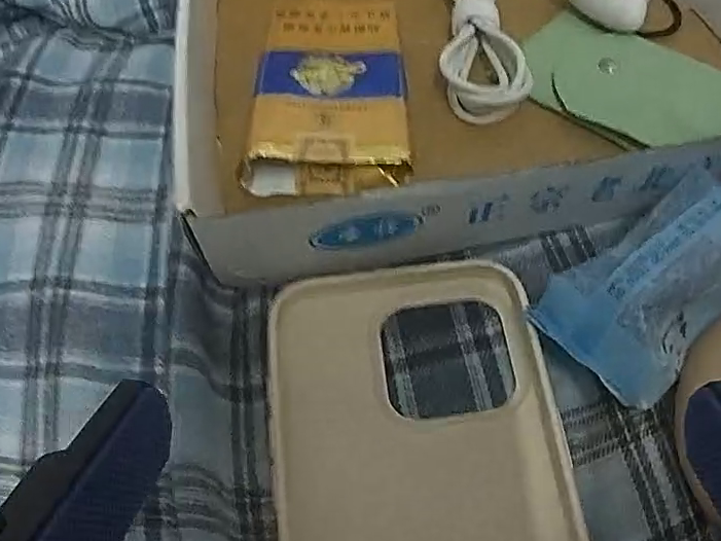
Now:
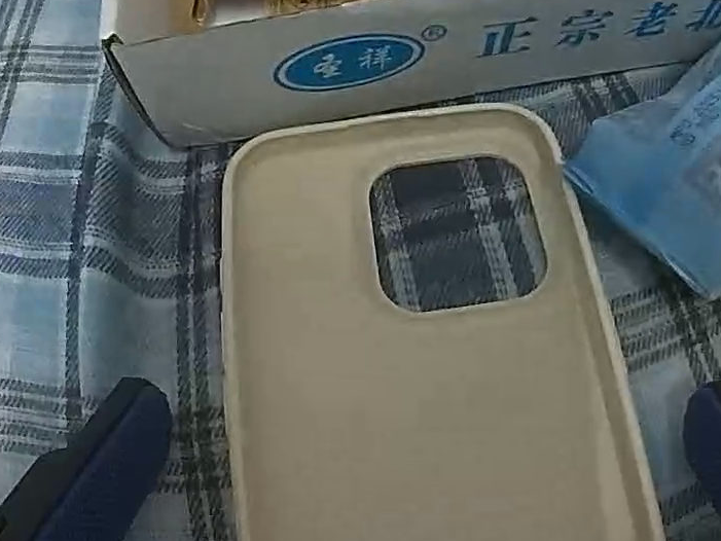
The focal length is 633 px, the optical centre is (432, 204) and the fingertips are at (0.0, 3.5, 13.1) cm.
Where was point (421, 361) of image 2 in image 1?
[419, 454]
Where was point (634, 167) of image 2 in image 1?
[580, 313]
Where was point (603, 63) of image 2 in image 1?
[566, 221]
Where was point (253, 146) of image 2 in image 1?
[291, 291]
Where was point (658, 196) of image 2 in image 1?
[599, 334]
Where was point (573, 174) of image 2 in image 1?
[534, 317]
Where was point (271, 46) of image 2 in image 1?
[306, 222]
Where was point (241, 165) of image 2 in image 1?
[282, 306]
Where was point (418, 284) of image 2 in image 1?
[417, 398]
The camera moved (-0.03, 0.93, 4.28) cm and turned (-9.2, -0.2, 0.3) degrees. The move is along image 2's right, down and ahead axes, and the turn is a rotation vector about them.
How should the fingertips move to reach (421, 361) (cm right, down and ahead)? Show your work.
In image 1: (419, 454)
Lens distortion: too large to triangulate
Depth ≈ 11.7 cm
Right of the camera = (x - centre x) × depth / focal length = (421 - 432) × 11.7 / 633 = -0.2 cm
Down from the camera = (y - centre y) × depth / focal length = (361 - 204) × 11.7 / 633 = 2.9 cm
Offset = (right, down, depth) - fingertips = (-0.2, 2.9, 11.7) - (0.0, 3.5, 13.1) = (-0.2, -0.6, -1.4) cm
Would closing now pinch that exact spot? yes
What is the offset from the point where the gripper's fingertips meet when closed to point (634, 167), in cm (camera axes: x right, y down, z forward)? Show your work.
In image 1: (580, 313)
Lens distortion: small
Corrected for the turn = (580, 313) rotated by (9.2, 0.2, -0.3) degrees = (580, 210)
Disparity in x = 580 - 634 = -54 px
Pixels from centre = 580 - 432 = 148 px
Depth = (focal length × move right - pixels from centre × move ahead) / disparity = (633 × (-0.03) - 148 × 4.28) / (-54) = (-18.99 - 633.44) / (-54) = -652.43 / (-54) = 12.1 cm
Right of the camera = (x - centre x) × depth / focal length = (634 - 432) × 12.1 / 633 = 3.9 cm
Down from the camera = (y - centre y) × depth / focal length = (167 - 204) × 12.1 / 633 = -0.7 cm
Offset = (right, down, depth) - fingertips = (3.9, -0.7, 12.1) - (0.0, 3.5, 13.1) = (3.9, -4.2, -1.0) cm
Would closing now pinch that exact spot? no
